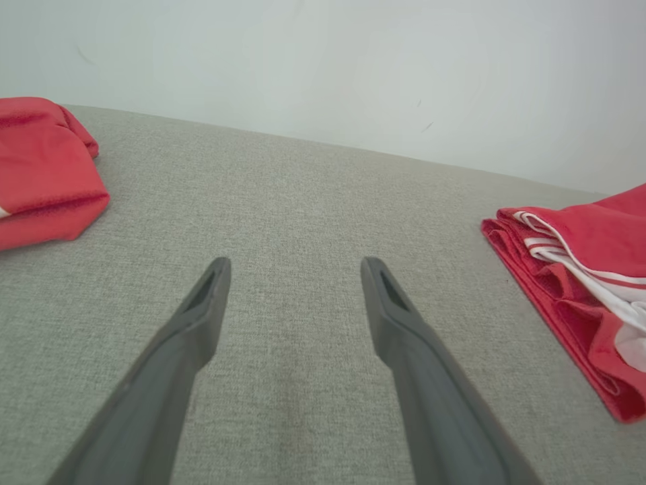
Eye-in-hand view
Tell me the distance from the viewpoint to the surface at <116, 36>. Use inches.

~16.9 inches.

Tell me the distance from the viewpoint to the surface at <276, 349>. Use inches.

~6.4 inches.

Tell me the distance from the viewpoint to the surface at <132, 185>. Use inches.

~9.0 inches.

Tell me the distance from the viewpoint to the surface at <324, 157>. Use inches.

~13.8 inches.

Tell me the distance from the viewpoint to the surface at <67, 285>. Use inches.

~6.2 inches.

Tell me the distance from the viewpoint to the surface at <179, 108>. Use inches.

~20.0 inches.

